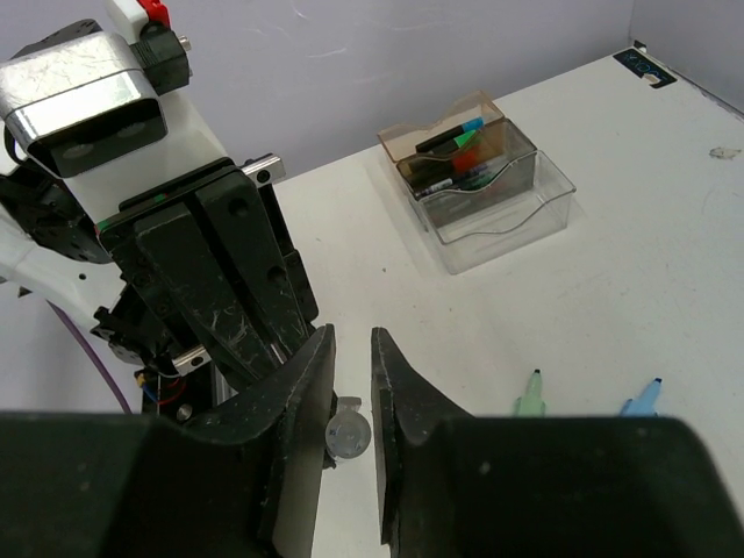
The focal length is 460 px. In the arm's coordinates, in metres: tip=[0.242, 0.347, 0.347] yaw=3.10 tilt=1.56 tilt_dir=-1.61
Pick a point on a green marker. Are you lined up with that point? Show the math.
Green marker: at (530, 406)
Where the gripper would land if lowered vertically: (454, 529)
Error right in the picture ≈ 0.085 m
Error up in the picture ≈ 0.102 m
Picture right, in the arm's axes = (cos(yaw), sin(yaw)) = (cos(3.10), sin(3.10)) = (-0.999, 0.042)
Picture up, in the arm's axes = (-sin(yaw), cos(yaw)) = (-0.042, -0.999)
Move = error right × picture right + error up × picture up = 0.085 × (-0.999, 0.042) + 0.102 × (-0.042, -0.999) = (-0.089, -0.098) m
New position = tip + move = (0.242, 0.347) + (-0.089, -0.098) = (0.153, 0.249) m
Length of the move = √((-0.089)² + (-0.098)²) = 0.132 m
Lined up (within 0.02 m)? 0.132 ≥ 0.02, so no
